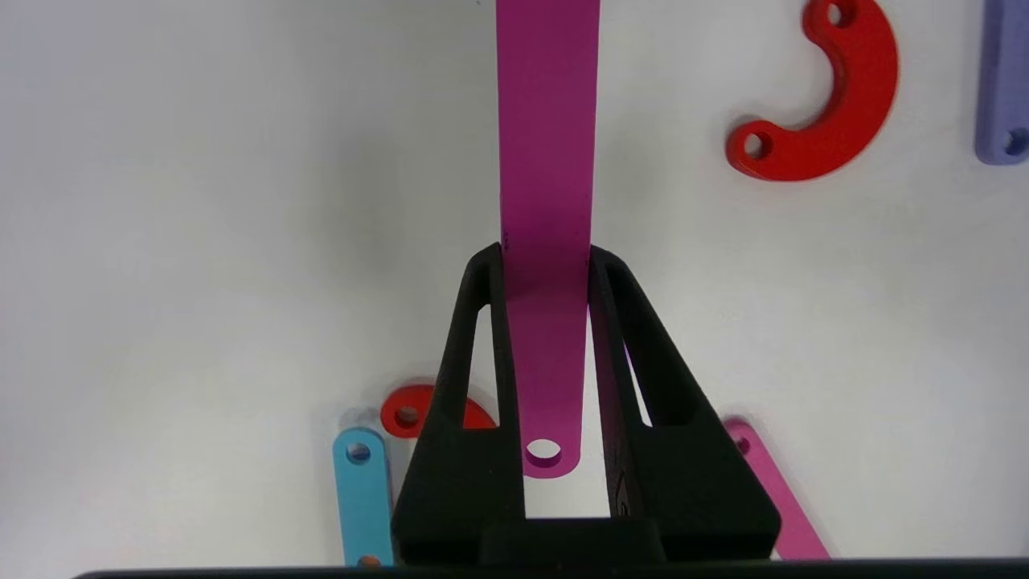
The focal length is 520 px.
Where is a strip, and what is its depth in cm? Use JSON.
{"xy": [547, 121], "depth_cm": 11.2}
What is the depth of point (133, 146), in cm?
18.9
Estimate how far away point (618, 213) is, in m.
0.20
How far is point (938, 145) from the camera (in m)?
0.19
